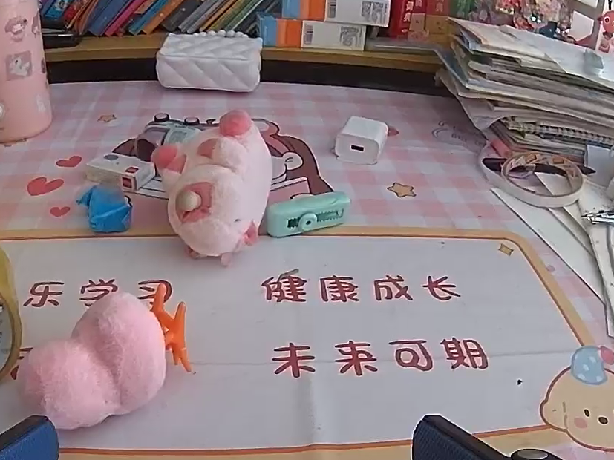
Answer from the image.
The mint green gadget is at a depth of 16.0 inches.
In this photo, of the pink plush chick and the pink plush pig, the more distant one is the pink plush pig.
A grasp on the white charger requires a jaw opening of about 1.8 inches.
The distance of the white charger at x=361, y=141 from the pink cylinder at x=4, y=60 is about 14.1 inches.
